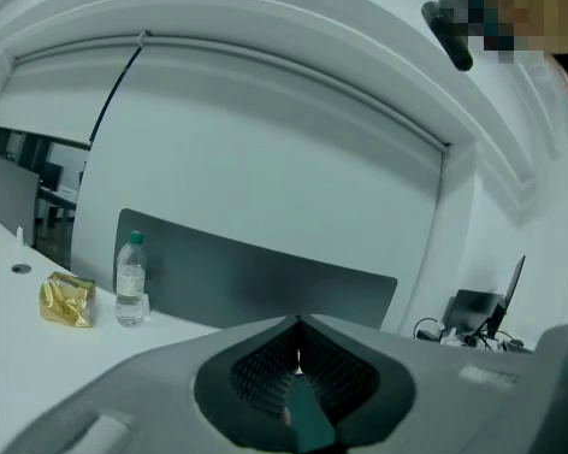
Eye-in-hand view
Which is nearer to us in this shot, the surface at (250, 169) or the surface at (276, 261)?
the surface at (276, 261)
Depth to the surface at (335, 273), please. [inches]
approximately 18.7 in
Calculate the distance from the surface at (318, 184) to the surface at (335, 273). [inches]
approximately 15.7 in
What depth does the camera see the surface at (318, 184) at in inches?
approximately 28.7 in
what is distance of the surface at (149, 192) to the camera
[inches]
approximately 25.3 in
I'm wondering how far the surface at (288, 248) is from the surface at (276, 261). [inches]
approximately 11.2 in
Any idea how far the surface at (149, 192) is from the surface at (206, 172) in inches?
approximately 9.8 in
